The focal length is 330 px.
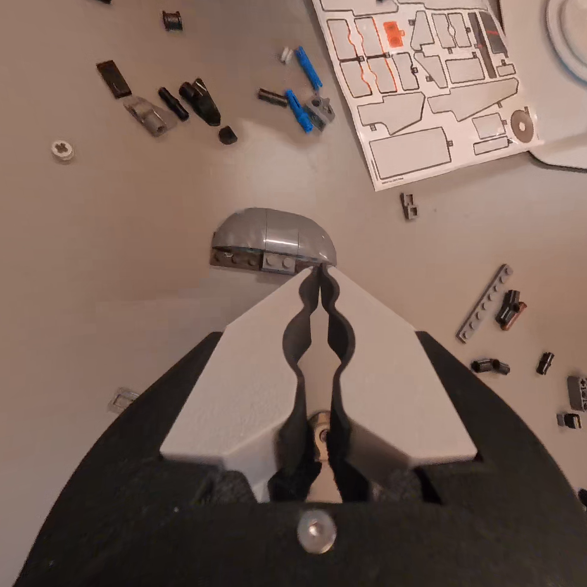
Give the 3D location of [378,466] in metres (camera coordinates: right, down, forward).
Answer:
(0.018, 0.037, 0.068)

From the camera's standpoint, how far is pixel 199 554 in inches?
1.86

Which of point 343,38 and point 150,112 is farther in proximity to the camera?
point 343,38

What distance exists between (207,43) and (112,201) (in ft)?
0.33

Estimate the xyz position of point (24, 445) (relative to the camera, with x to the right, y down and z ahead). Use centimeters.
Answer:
(-10.5, 6.1, 14.0)

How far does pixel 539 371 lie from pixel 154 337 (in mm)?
235

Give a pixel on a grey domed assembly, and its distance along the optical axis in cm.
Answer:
(273, 237), 16.7 cm

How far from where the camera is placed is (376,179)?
0.20m

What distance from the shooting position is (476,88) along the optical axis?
0.740ft

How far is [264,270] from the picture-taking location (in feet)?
0.56

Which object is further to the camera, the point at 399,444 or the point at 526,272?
the point at 526,272

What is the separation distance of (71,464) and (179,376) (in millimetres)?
101

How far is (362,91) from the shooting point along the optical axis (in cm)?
20.3

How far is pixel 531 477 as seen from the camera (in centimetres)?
5.6

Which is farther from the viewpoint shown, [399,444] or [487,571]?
[399,444]

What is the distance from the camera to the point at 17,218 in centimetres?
15.1

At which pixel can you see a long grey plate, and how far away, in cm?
(483, 303), 20.2 cm

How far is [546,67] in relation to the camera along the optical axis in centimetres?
24.6

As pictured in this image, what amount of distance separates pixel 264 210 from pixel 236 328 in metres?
0.09
